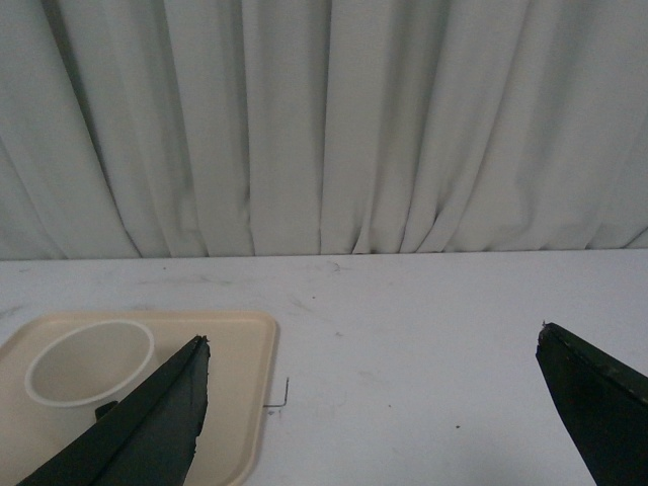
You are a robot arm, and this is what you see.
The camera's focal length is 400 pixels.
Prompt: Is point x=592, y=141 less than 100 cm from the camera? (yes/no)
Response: yes

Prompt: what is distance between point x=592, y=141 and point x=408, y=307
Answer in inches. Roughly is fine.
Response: 13 in

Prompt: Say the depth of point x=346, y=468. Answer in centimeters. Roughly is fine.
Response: 34 cm

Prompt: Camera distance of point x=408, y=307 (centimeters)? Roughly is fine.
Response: 53 cm

